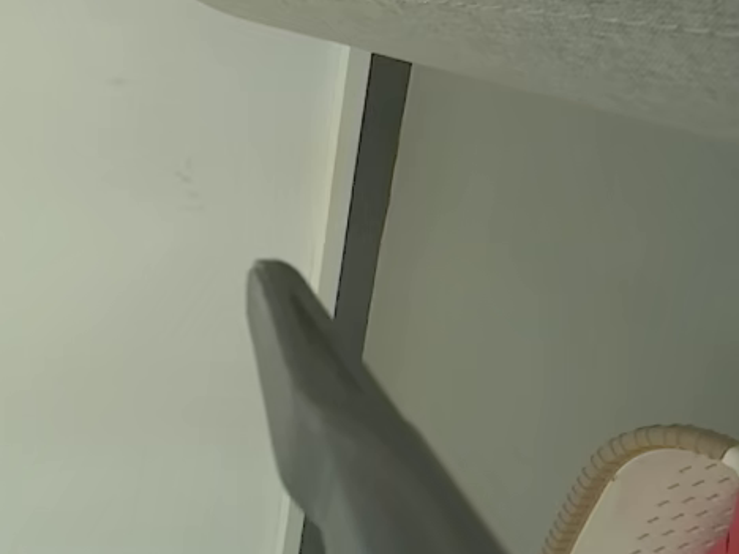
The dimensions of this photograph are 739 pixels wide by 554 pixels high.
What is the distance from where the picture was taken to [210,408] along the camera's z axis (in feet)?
2.63

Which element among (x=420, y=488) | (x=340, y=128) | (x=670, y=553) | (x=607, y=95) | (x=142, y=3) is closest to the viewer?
(x=420, y=488)

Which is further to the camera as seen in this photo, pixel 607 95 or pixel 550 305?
pixel 550 305

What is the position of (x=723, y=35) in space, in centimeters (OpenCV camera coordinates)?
(5.9, -4.2, 15.6)

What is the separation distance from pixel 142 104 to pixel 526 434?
16.10 inches

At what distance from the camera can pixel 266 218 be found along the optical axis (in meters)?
0.74

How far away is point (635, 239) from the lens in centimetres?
57.5

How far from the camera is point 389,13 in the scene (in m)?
0.24

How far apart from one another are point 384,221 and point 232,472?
1.041 feet

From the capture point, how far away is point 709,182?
1.723 ft

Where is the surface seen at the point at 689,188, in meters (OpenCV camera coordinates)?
(0.183, -0.053, 0.536)

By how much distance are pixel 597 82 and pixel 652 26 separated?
34mm

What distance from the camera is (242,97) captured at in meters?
0.68

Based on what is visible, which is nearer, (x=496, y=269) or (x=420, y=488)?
(x=420, y=488)

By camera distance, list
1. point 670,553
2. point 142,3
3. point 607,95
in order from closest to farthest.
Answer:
point 607,95 → point 670,553 → point 142,3

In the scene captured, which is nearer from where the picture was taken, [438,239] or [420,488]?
[420,488]

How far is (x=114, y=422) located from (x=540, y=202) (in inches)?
17.20

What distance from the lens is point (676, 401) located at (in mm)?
555

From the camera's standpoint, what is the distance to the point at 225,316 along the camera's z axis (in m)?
0.76

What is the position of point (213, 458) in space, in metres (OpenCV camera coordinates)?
(-0.164, 0.197, 0.832)

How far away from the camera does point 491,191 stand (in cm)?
69.2

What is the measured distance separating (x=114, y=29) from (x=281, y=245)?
265mm

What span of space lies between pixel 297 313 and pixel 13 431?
2.287ft
